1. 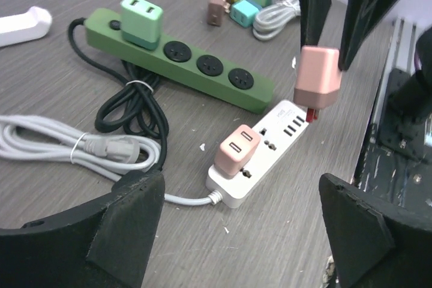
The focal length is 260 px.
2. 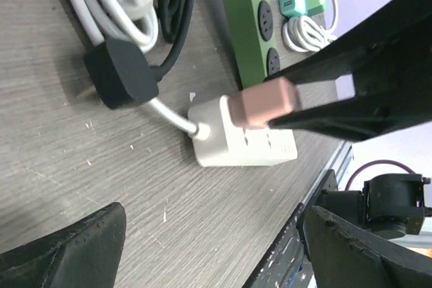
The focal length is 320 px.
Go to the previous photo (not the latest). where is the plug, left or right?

Right.

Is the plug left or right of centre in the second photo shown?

Left.

